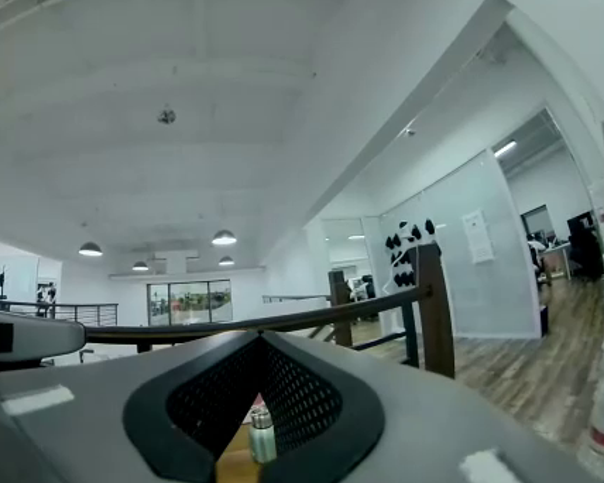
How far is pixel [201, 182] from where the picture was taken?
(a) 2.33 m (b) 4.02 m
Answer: b
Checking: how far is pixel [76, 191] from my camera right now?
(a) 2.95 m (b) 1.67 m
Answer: a
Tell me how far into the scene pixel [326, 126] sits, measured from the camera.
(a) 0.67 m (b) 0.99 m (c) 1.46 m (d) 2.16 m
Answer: d
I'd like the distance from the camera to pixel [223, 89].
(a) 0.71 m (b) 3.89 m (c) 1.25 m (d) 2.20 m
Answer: d
